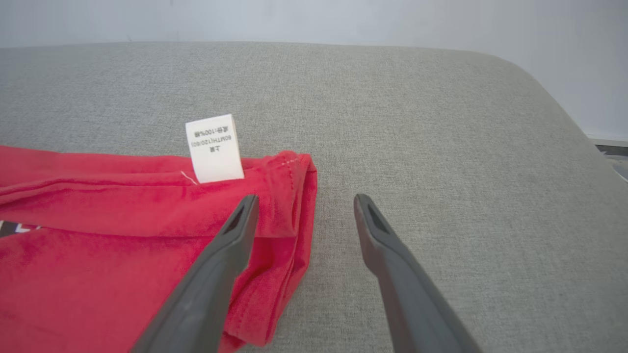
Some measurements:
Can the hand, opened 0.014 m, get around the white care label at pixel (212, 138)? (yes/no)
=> No.
